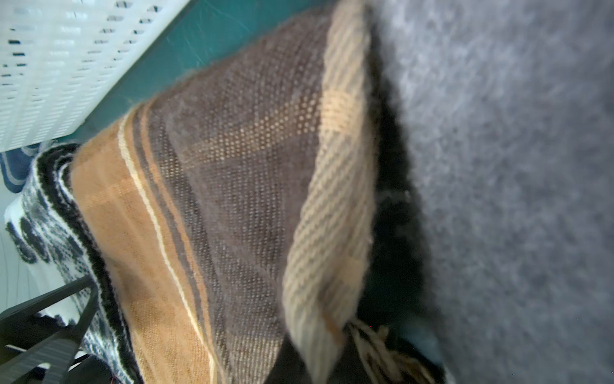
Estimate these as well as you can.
The distance from the camera to the grey fuzzy cloth at pixel <499, 72> is 4.5 centimeters.
To line the gripper up with the white basket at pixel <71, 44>, it needs to move 13.3 centimeters to the left.
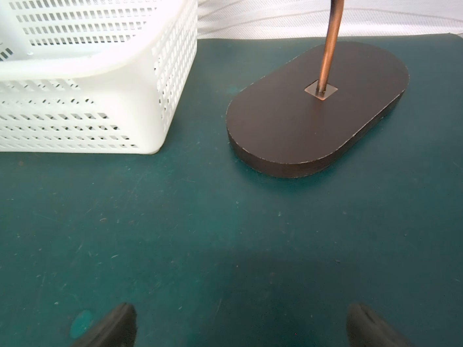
The distance from the camera to the white basket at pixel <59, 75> is 15.2 centimeters.
To line the gripper up with the white basket, it needs to move 12.5 centimeters to the left.
